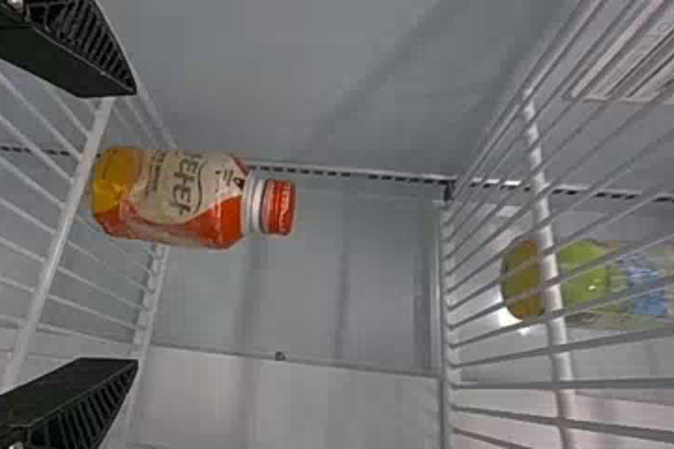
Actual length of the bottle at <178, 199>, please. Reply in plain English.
At full length, the bottle at <178, 199> measures close to 12.7 cm.
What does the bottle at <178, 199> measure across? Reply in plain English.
For the bottle at <178, 199>, the width is 5.9 cm.
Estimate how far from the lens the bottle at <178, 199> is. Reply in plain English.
From the viewpoint of this photo, the bottle at <178, 199> is 24.9 cm away.
